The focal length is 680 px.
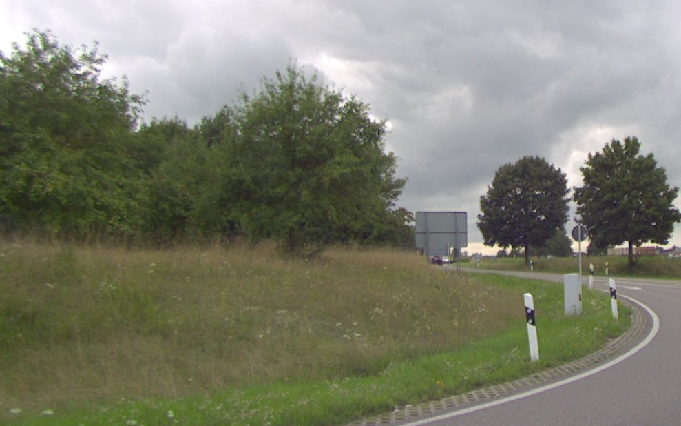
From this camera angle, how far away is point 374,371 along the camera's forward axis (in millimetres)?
11119

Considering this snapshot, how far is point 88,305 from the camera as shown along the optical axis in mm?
11805

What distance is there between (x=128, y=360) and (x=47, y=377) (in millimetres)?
1215

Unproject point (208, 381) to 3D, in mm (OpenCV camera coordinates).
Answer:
(-1821, 2293, 9984)

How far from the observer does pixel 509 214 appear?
6737 centimetres

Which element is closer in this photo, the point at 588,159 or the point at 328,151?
the point at 328,151

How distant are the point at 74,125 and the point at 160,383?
43.6 feet

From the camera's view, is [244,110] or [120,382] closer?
[120,382]

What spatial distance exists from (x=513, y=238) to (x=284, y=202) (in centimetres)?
5053

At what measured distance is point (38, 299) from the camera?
1148 cm

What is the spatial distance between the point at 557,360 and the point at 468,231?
3357 centimetres

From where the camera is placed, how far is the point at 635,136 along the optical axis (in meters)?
53.0

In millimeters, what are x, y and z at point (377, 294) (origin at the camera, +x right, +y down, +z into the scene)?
(989, 2016, 17599)

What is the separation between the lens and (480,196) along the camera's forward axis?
71362 millimetres

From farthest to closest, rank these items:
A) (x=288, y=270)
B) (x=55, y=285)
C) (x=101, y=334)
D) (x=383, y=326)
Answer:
(x=288, y=270)
(x=383, y=326)
(x=55, y=285)
(x=101, y=334)

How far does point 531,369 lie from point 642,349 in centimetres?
296

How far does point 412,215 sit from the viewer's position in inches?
1581

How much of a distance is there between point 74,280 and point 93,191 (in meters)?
6.20

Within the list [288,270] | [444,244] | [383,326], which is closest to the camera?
[383,326]

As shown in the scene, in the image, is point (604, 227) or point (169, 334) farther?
point (604, 227)

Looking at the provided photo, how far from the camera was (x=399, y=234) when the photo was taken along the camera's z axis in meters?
39.8

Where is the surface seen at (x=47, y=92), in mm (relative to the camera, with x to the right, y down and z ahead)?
(-7576, -3041, 19977)

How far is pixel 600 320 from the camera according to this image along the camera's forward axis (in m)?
13.9
